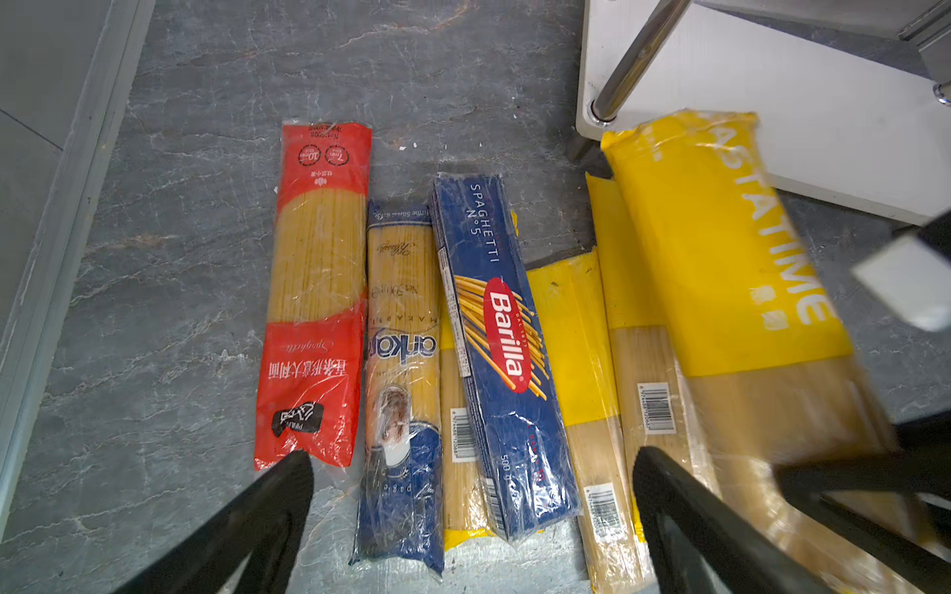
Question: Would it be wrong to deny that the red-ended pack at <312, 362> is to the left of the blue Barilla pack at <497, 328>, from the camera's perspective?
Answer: yes

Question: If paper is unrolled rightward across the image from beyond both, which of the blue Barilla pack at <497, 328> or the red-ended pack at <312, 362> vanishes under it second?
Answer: the blue Barilla pack

